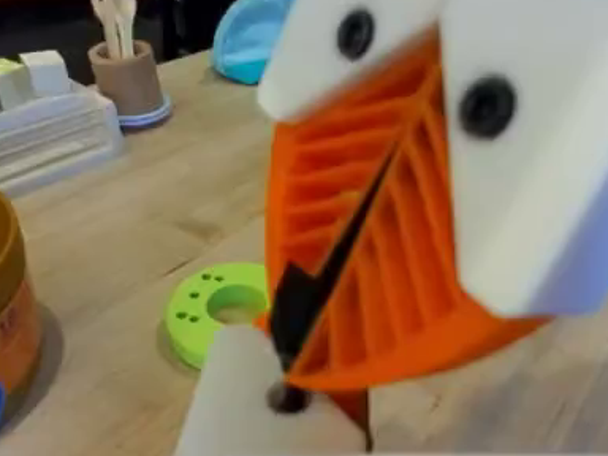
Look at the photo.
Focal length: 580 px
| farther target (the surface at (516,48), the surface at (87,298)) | the surface at (87,298) |
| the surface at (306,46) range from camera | 15.5 cm |
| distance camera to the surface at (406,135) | 13.2 cm |
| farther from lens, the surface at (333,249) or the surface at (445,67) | the surface at (333,249) |
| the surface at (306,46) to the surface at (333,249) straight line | 5.4 cm |
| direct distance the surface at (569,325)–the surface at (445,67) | 33.6 cm |
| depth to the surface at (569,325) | 39.4 cm |
